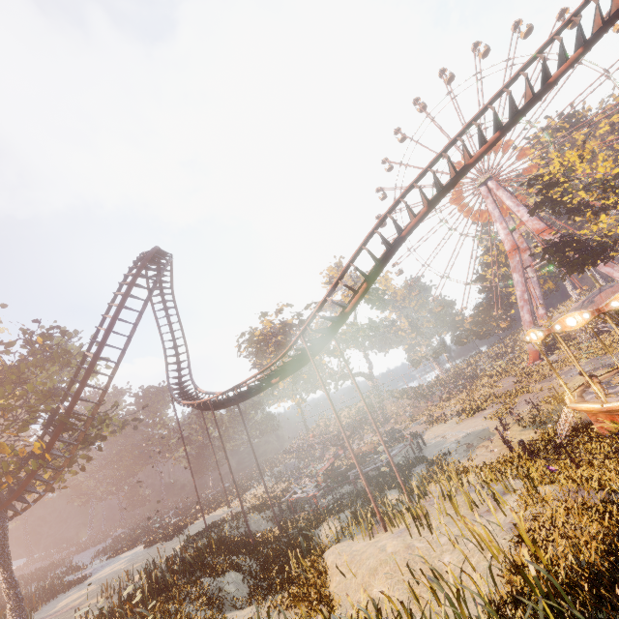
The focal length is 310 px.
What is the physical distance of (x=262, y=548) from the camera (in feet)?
59.9

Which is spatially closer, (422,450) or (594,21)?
(594,21)

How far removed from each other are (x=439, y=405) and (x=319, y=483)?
81.8 feet

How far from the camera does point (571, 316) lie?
12789mm

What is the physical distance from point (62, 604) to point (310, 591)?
2433 centimetres

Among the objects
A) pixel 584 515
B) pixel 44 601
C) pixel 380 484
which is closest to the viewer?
pixel 584 515

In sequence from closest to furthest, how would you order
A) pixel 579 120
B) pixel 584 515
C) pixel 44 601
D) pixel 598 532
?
pixel 598 532
pixel 584 515
pixel 44 601
pixel 579 120

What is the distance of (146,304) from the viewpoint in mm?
21734

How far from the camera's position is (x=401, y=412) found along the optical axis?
52.9 m

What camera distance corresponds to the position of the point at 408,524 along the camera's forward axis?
11.6m

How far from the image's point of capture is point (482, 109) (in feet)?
45.1

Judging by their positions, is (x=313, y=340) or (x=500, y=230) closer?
(x=313, y=340)

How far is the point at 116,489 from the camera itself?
259ft

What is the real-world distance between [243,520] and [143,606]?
10678 millimetres

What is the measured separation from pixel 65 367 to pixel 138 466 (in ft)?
175

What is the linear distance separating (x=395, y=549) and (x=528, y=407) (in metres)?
16.9

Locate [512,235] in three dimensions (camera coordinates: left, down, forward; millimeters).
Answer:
(-29891, -10915, 45656)

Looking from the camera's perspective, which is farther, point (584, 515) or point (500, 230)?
point (500, 230)

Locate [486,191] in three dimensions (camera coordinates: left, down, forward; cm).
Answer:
(-2751, -1821, 4797)

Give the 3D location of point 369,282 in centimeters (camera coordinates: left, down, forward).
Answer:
(-287, -126, 1472)

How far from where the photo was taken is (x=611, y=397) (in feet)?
44.2

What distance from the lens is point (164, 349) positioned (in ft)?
104

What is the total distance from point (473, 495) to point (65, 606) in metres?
28.9
